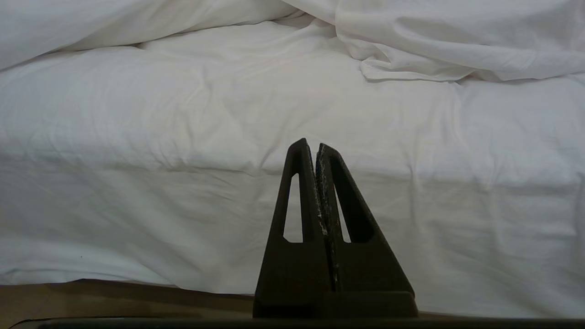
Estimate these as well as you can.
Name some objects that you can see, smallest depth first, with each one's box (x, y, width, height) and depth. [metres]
1. white bed sheet: [0, 20, 585, 297]; 0.314 m
2. white blanket: [287, 0, 298, 81]; 0.318 m

